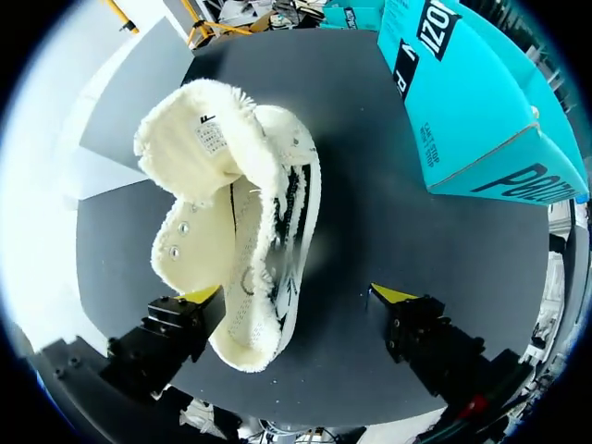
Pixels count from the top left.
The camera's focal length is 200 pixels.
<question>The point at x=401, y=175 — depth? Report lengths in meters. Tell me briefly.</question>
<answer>That's 0.187m.</answer>
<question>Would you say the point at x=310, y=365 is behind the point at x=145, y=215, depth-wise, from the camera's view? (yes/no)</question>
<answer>No.</answer>
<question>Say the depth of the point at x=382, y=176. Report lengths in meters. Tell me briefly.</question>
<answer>Somewhere near 0.189m.</answer>
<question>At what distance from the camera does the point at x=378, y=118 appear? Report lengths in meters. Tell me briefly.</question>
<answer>Looks like 0.196m.</answer>
